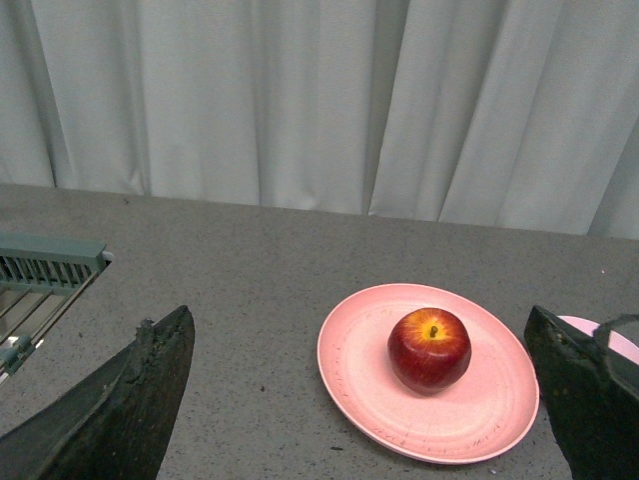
Operator: Before the grasp: does the apple fit within a 3.3 cm grip aperture? True or false?
Robot: False
Operator: Any idea how far the apple at (x=429, y=342) is from the grey-green slatted rack at (x=45, y=270)?
Robot: 59.5 cm
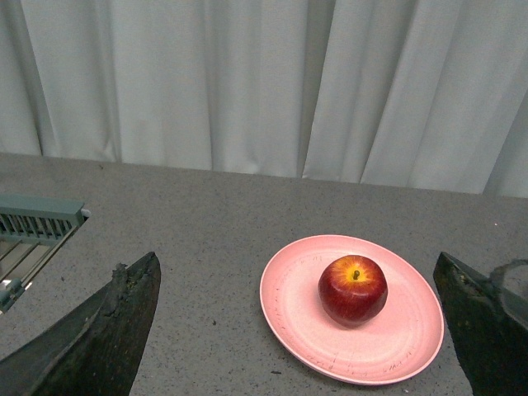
Operator: Any idea how far the plate at (x=385, y=351) is from the apple at (x=352, y=288)?
Robot: 8.7 cm
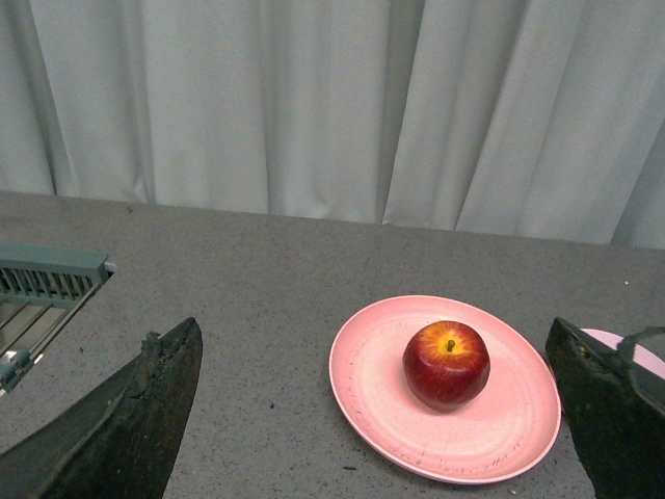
Operator: Any idea how far the apple at (x=447, y=358) is from the grey-green slatted rack at (x=47, y=281)?
Robot: 59.0 cm
